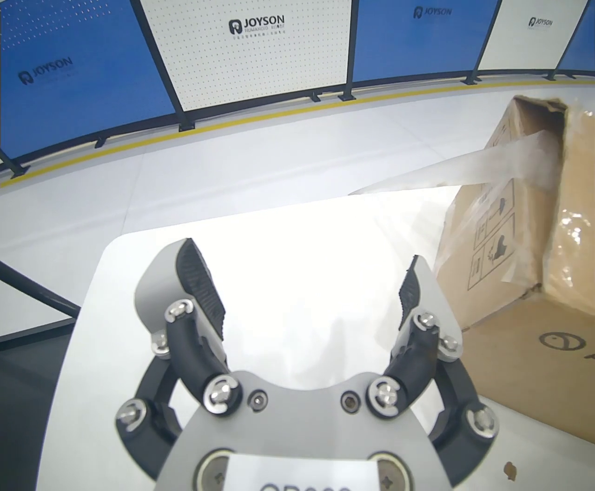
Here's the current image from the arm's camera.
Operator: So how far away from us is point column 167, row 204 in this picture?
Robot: I'd estimate 1.29 m.
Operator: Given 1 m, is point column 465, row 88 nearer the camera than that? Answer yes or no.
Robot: no
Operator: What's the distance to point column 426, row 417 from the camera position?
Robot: It's roughly 0.19 m from the lens.
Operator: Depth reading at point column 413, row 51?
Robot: I'd say 1.87 m.
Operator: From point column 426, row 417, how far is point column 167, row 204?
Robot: Approximately 1.48 m.
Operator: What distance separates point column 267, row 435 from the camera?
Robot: I'd say 0.05 m.
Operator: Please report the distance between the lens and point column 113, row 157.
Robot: I'd say 1.63 m.
